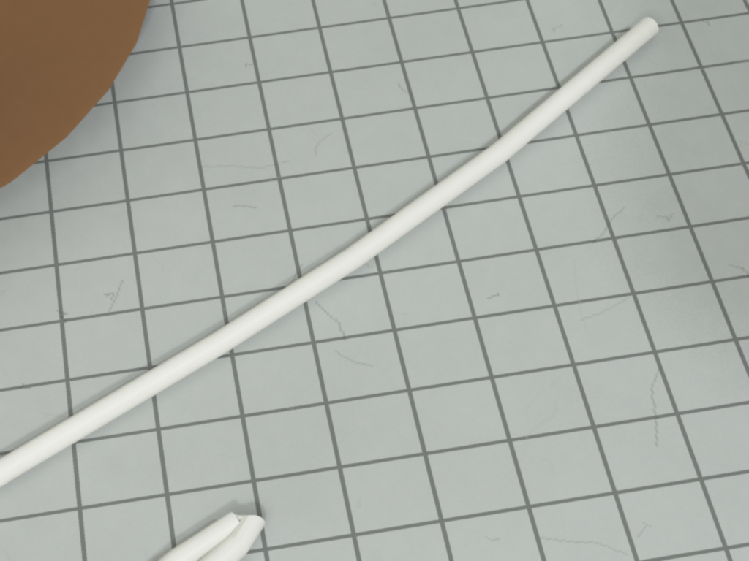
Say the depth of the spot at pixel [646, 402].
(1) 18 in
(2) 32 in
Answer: (1)
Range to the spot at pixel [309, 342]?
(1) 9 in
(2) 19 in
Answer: (2)
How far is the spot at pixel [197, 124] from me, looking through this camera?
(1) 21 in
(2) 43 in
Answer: (1)
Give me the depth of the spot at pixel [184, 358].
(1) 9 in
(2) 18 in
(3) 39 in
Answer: (2)
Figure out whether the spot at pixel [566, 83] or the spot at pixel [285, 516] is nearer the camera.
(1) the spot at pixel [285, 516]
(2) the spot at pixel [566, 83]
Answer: (1)
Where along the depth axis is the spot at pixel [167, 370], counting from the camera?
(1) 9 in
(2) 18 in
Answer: (2)
